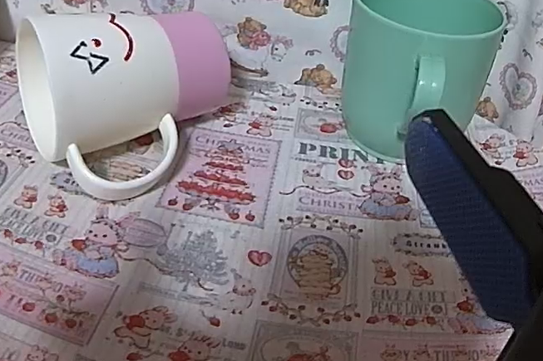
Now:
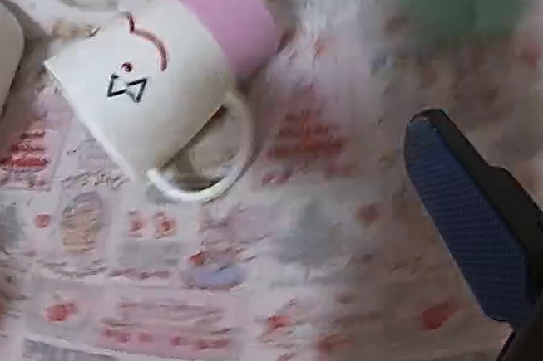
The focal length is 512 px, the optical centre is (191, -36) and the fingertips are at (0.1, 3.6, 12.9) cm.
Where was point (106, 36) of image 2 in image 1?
[87, 18]
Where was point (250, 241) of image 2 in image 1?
[136, 246]
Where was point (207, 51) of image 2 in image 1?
[166, 68]
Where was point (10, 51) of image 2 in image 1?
out of view
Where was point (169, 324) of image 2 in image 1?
[25, 289]
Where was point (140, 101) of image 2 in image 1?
[95, 74]
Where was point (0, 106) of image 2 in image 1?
out of view
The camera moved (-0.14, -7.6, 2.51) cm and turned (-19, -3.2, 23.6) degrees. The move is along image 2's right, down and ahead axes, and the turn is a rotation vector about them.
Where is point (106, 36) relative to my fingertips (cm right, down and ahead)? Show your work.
In image 1: (87, 18)
Lens distortion: small
Without the rotation = (87, 18) rotated by (19, 3.2, -23.6) degrees = (111, -117)
Parallax in y = -117 - 36 = -153 px
Pixels from centre = -117 - (-36) = -81 px
Depth = (focal length * move down - pixels from centre * move ahead) / parallax = (512 * (-7.6) - (-81) * 2.51) / (-153) = (-3891.2 - (-203.31)) / (-153) = -3687.89 / (-153) = 24.1 cm
Right of the camera = (x - centre x) * depth / focal length = (106 - 191) * 24.1 / 512 = -4.0 cm
Down from the camera = (y - centre y) * depth / focal length = (36 - (-36)) * 24.1 / 512 = 3.4 cm
Offset = (right, down, depth) - fingertips = (-4.0, 3.4, 24.1) - (0.1, 3.6, 12.9) = (-4.1, -0.2, 11.2) cm
Is that point where the fingertips would close? no
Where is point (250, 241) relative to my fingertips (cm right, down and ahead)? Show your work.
In image 1: (136, 246)
Lens distortion: noticeable, but triangulation still works here
Without the rotation = (136, 246) rotated by (19, 3.2, -23.6) degrees = (241, 50)
Parallax in y = 50 - 241 = -191 px
Pixels from centre = 50 - (-36) = 86 px
Depth = (focal length * move down - pixels from centre * move ahead) / parallax = (512 * (-7.6) - 86 * 2.51) / (-191) = (-3891.2 - 215.86) / (-191) = -4107.06 / (-191) = 21.5 cm
Right of the camera ≈ 2.8 cm
Down from the camera ≈ 13.1 cm
Offset = (right, down, depth) - fingertips = (2.8, 13.1, 21.5) - (0.1, 3.6, 12.9) = (2.7, 9.5, 8.6) cm
Is that point where the fingertips would close? no
